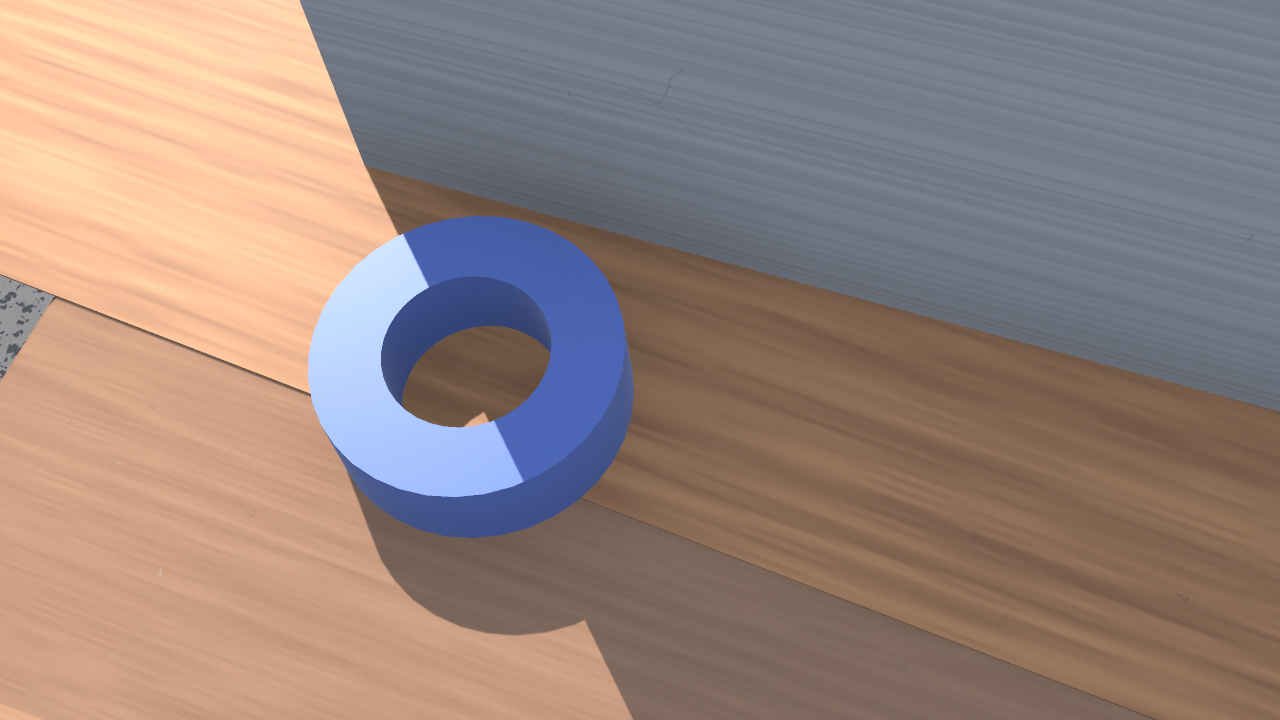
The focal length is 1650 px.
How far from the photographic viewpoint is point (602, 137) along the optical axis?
31.0 cm

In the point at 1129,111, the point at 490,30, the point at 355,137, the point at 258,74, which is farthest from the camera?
the point at 258,74

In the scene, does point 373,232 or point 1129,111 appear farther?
point 373,232

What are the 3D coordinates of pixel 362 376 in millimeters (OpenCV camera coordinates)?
(-51, 3, 306)

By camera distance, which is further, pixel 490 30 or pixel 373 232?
pixel 373 232

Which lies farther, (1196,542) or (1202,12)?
(1196,542)

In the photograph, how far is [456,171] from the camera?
1.117 feet

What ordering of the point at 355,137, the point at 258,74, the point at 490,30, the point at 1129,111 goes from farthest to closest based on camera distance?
the point at 258,74 > the point at 355,137 > the point at 490,30 > the point at 1129,111

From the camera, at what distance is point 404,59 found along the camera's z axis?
31.1cm

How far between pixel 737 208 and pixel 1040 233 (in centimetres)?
5.8

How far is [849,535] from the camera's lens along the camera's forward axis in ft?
0.99

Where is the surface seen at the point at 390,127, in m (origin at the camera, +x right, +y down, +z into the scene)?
(-0.051, -0.047, 0.335)

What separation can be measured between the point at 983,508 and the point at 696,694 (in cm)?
6.3

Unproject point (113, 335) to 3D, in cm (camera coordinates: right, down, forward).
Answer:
(-10.8, -0.5, 33.8)

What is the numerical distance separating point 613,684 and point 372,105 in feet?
0.41

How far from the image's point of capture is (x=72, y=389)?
33.2 cm

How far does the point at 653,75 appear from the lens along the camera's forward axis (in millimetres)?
287

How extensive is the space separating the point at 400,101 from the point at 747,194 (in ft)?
0.23

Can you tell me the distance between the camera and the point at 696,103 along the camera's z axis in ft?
0.95

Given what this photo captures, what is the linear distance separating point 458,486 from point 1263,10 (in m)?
0.15

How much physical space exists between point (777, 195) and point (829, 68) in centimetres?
4.2

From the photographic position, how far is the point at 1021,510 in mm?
303

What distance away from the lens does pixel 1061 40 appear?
24.3cm
